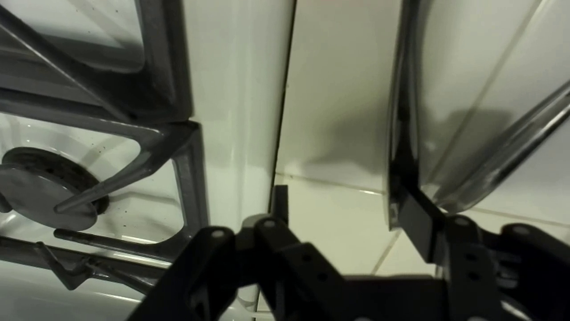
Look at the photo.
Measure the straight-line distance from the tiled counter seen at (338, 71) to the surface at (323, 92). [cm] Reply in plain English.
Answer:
Roughly 1.2 cm.
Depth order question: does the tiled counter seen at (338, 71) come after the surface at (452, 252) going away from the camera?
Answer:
Yes.
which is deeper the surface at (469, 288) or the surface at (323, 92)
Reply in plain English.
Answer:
Probably the surface at (323, 92).
